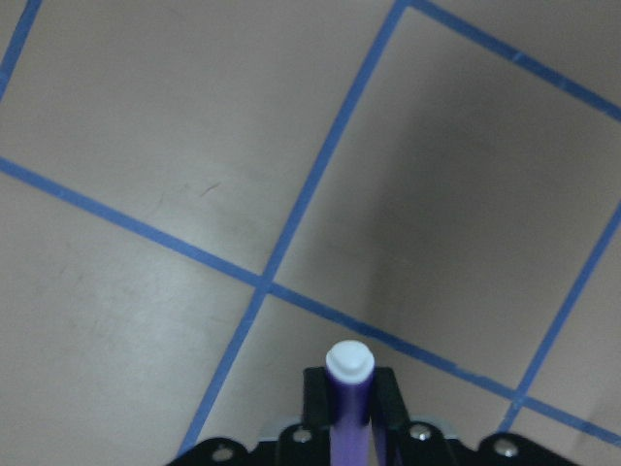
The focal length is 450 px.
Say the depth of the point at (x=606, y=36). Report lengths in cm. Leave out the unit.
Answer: 36.3
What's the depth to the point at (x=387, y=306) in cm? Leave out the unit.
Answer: 37.4
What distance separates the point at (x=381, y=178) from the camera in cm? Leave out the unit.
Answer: 36.5
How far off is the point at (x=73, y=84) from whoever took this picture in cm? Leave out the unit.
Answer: 34.5
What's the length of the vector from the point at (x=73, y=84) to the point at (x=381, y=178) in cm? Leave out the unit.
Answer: 25.1
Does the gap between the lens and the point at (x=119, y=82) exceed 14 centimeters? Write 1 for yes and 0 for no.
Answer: 1
